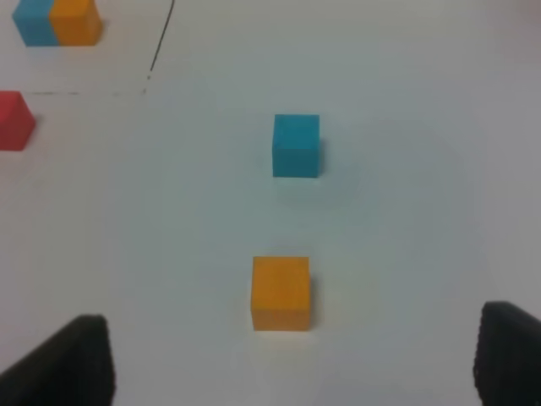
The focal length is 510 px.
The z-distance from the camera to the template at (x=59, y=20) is 482 mm.
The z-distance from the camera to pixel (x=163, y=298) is 348 mm.
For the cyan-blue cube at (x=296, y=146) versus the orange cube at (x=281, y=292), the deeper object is the cyan-blue cube.
